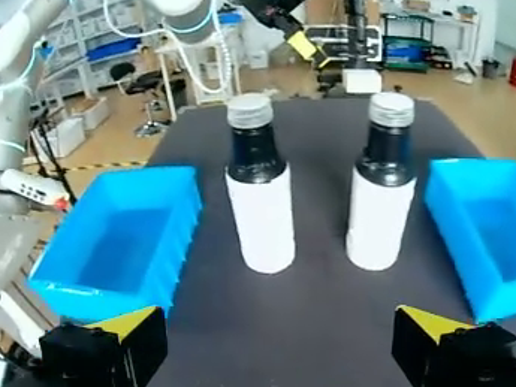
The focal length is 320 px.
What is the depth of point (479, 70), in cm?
356.4
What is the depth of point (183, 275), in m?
0.364
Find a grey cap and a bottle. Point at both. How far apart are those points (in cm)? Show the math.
Grey cap: pixel (249, 109), depth ≈ 25.5 cm
Bottle: pixel (256, 174), depth ≈ 28.5 cm
Offset across the image ≈ 5.2 cm
Depth offset = 28.5 - 25.5 = 3.0 cm
Distance = √(offset across the image² + depth offset²) = √(5.2² + 3.0²) = 6.0 cm
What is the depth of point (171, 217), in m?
0.332
